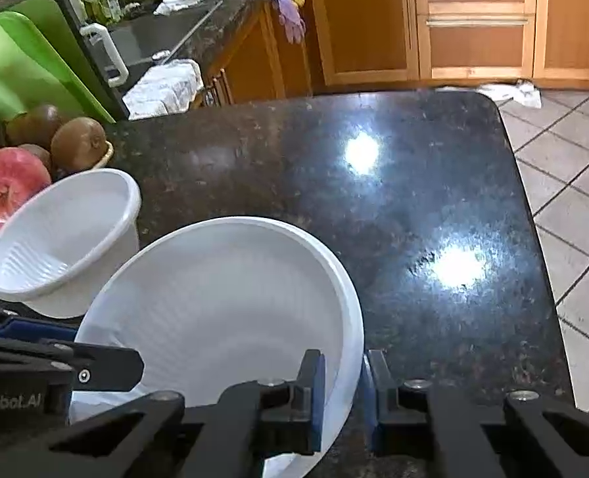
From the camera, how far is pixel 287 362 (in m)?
0.197

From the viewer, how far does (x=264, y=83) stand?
164.6 cm

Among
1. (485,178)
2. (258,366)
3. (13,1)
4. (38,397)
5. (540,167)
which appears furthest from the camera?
(540,167)

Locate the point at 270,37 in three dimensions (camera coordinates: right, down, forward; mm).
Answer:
(-97, -726, 1661)

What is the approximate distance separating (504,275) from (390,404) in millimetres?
217

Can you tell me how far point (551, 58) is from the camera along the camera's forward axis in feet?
7.118

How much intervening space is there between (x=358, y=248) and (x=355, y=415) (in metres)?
0.124

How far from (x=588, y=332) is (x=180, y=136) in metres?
1.348

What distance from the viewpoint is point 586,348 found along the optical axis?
1.253 m

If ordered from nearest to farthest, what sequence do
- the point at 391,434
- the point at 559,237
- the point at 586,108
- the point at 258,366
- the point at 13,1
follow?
the point at 391,434 → the point at 258,366 → the point at 13,1 → the point at 559,237 → the point at 586,108

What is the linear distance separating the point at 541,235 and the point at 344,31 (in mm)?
1403

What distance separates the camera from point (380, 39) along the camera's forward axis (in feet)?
7.565

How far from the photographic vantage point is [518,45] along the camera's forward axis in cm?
216.5

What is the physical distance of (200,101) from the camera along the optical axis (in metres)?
1.067

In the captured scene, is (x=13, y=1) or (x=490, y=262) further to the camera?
(x=13, y=1)

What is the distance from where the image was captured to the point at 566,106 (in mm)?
2183

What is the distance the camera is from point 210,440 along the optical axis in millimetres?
75

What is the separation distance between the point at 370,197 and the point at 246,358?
19.4cm

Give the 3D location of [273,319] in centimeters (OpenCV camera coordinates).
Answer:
(-0.9, 3.3, 20.0)

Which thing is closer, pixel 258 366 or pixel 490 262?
pixel 258 366

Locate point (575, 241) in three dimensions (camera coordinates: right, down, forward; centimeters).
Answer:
(100.7, 0.6, 155.7)

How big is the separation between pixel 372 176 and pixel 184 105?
71.6 centimetres
